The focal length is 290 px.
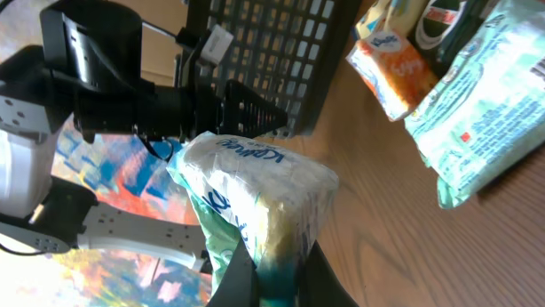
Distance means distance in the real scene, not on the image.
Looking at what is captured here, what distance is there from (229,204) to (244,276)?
29 millimetres

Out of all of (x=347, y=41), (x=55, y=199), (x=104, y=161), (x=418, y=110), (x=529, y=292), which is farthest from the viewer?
(x=104, y=161)

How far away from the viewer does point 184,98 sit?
306 millimetres

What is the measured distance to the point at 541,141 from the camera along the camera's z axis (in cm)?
16.0

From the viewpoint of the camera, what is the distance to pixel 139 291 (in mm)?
1375

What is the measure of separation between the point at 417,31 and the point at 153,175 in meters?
1.056

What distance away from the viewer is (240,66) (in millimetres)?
508

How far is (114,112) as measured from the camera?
0.280 m

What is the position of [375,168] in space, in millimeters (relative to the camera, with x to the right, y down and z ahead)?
(120, 17, 334)

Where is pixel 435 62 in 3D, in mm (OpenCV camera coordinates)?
(135, -75, 238)

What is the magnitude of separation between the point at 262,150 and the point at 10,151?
0.342m

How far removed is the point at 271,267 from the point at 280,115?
0.852 feet

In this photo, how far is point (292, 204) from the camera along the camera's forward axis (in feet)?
0.239

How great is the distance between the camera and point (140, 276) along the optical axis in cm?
134.3

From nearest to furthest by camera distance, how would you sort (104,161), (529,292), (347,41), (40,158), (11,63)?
(529,292)
(11,63)
(40,158)
(347,41)
(104,161)

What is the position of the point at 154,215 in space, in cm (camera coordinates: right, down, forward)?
(-47.9, 25.3, 116.7)

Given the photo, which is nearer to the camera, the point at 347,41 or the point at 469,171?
the point at 469,171

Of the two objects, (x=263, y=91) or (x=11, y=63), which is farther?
(x=263, y=91)

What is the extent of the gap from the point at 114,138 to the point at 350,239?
3.190 ft

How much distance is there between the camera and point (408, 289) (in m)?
0.244

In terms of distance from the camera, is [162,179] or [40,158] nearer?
[40,158]

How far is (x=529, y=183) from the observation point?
167 millimetres

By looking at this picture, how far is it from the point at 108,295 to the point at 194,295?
40.5cm
